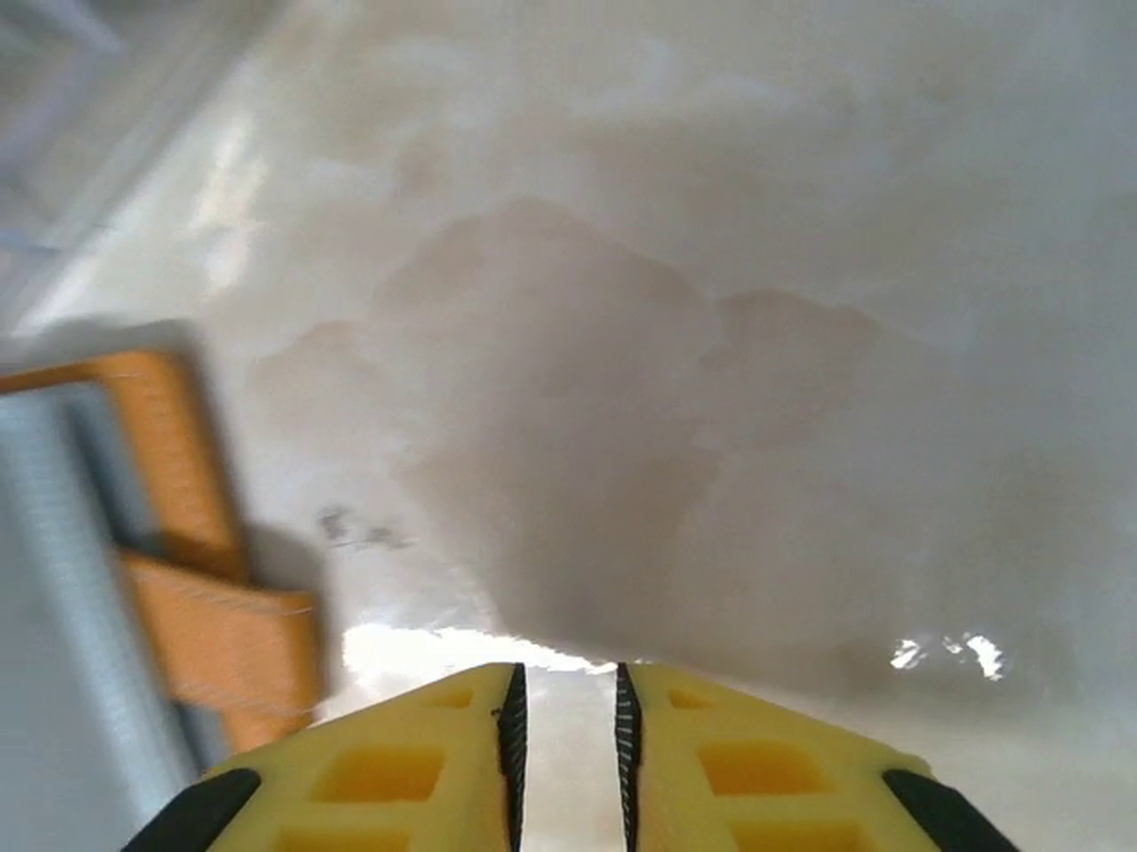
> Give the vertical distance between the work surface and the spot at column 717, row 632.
0 millimetres
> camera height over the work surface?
92 millimetres
